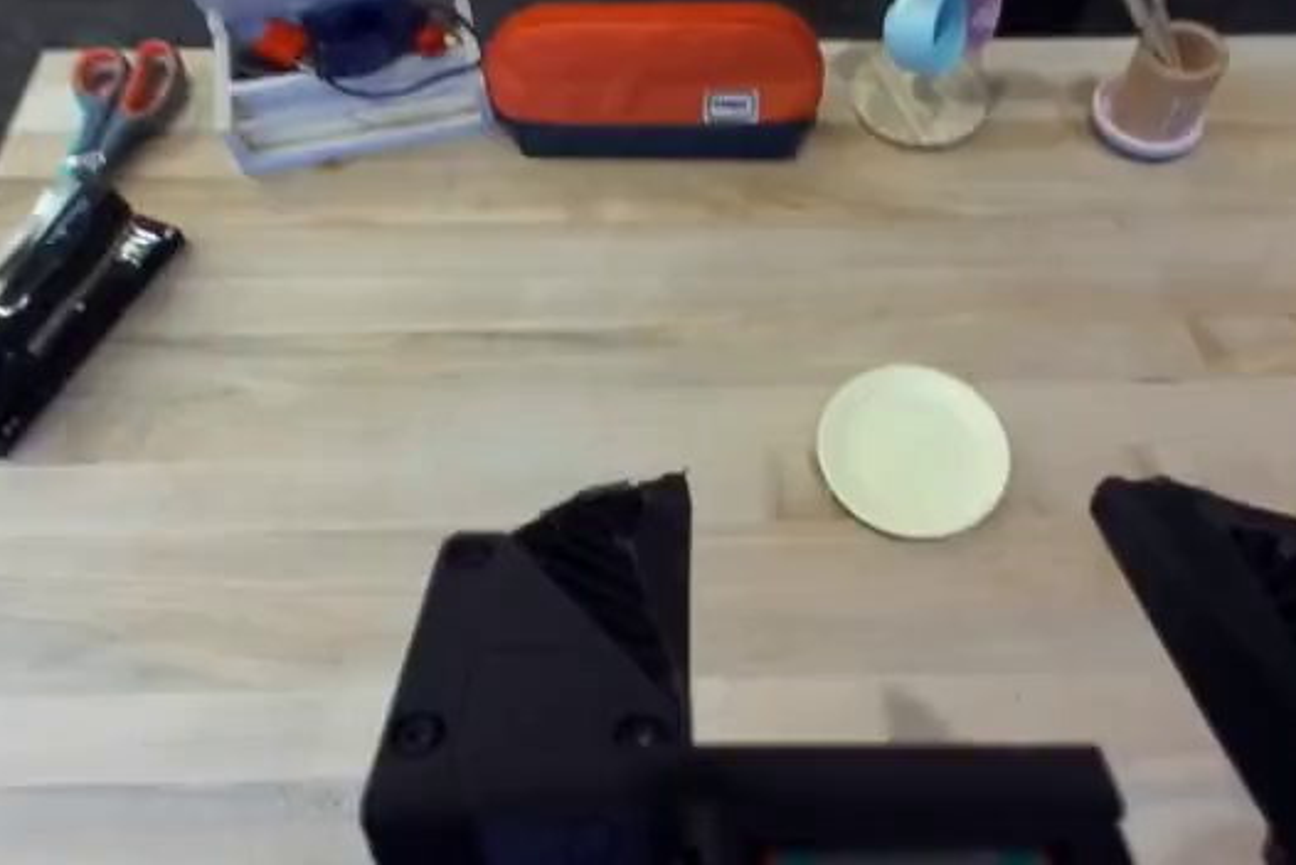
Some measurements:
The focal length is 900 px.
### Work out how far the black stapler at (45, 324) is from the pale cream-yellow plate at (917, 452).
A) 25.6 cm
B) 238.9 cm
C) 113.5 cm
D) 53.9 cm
D

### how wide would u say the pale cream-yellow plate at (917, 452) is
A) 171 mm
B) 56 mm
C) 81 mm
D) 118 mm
D

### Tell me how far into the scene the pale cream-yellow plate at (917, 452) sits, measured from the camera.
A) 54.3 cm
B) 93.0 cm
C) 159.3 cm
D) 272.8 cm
A

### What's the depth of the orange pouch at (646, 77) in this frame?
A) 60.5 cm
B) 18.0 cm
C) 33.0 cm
A

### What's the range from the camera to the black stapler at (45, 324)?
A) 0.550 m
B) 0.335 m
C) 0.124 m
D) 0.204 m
A

